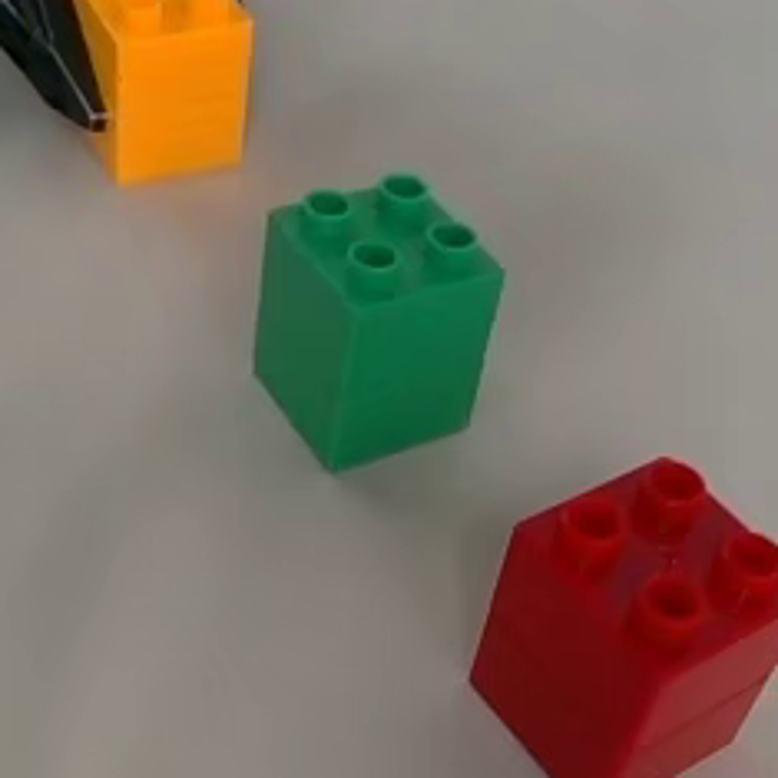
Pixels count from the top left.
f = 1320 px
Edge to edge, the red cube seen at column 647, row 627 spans 4.8 cm.
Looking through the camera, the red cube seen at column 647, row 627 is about 17.5 cm away.
